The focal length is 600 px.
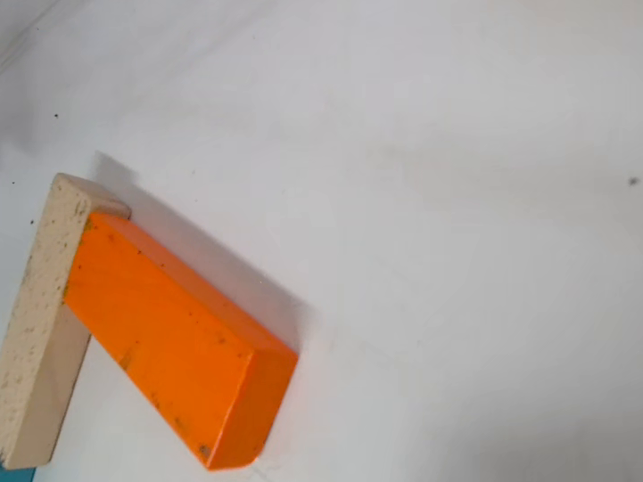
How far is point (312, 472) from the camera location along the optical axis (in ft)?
0.415

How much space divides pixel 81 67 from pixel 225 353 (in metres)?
0.152

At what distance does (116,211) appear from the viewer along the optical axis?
190 millimetres

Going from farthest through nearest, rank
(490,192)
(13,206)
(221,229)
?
(13,206), (221,229), (490,192)

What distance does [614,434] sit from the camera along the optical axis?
0.087 meters

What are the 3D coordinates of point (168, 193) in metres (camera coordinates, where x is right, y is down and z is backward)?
(-0.045, -0.013, -0.184)

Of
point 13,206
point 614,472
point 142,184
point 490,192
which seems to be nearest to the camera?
point 614,472

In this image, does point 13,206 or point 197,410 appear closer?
point 197,410

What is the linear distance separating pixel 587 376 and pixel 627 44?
0.051m

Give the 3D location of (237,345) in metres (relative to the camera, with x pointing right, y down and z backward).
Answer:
(-0.017, 0.021, -0.130)

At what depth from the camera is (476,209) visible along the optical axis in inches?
4.34

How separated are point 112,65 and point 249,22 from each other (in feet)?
0.243

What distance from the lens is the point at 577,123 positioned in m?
0.100

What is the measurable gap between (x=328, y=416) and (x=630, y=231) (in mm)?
69

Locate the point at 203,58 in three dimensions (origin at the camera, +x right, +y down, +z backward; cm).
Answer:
(-3.3, -5.0, -18.3)

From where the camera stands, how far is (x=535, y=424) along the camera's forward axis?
9.5cm

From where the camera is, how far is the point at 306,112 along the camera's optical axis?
0.148m

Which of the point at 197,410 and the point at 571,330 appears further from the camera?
the point at 197,410

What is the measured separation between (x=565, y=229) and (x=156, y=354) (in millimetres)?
101

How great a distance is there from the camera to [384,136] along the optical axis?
0.423ft

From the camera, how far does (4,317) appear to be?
0.250 meters

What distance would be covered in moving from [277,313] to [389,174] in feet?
0.135

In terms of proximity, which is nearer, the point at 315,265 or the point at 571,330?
the point at 571,330
